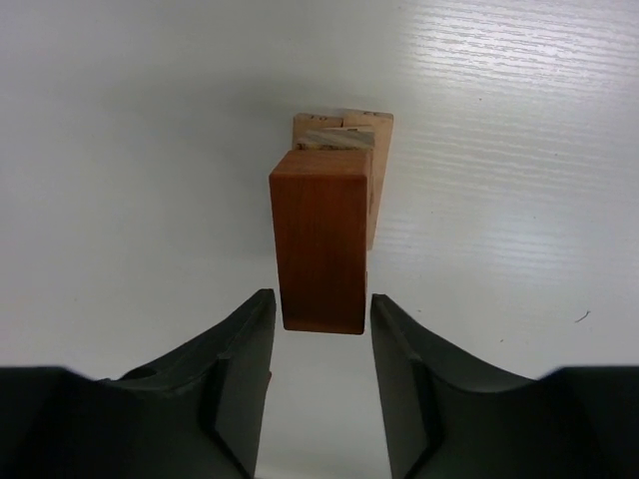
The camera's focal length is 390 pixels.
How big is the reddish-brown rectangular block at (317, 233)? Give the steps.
Physical size ~ 6.4 cm
Opposite edges: (314, 330), (321, 150)
Apparent size = sqrt((321 - 314)**2 + (330 - 150)**2) = 180 px
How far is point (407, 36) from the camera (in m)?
0.185
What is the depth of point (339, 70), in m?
0.196
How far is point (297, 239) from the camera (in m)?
0.126
